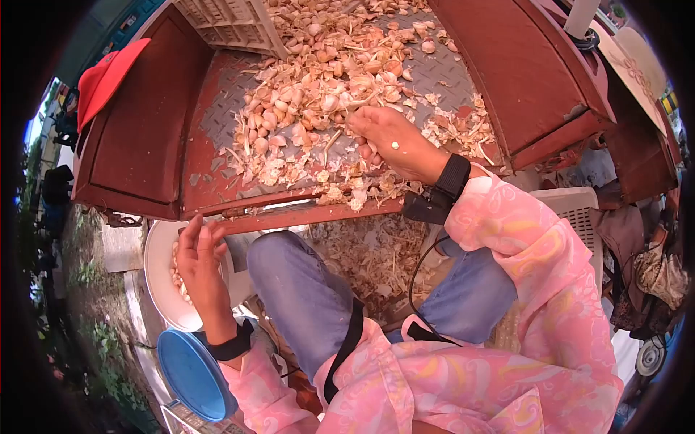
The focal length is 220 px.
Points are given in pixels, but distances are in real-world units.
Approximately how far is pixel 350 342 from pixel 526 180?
2.836 ft

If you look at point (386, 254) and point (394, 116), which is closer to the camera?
point (394, 116)

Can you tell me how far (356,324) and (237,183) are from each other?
0.334 m

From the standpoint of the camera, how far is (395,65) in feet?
1.112

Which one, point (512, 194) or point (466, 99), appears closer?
point (512, 194)

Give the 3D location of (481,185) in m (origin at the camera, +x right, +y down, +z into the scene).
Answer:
(0.128, -0.037, 0.201)

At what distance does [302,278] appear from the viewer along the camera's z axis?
1.139ft

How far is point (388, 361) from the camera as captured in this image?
0.259 metres

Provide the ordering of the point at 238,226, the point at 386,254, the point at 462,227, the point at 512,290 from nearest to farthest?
the point at 462,227 → the point at 512,290 → the point at 238,226 → the point at 386,254

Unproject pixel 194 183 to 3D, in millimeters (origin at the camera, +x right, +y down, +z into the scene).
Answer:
(-312, -74, 343)

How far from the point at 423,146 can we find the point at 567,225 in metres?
0.197

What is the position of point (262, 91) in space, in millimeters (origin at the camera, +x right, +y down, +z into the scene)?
(-171, -237, 330)

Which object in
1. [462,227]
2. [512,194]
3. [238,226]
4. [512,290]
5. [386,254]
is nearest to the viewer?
[512,194]

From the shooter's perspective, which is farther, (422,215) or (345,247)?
(345,247)

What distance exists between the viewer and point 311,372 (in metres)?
0.359

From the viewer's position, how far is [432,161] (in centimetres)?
21.4

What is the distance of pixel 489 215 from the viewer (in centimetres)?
21.0

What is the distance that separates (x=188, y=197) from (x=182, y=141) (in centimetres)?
11.9

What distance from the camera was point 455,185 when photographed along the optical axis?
189mm

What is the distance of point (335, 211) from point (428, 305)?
23.7 cm

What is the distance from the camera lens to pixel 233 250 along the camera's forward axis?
562 millimetres

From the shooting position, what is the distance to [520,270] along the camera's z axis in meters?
0.213

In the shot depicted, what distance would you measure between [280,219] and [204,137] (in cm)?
25.8
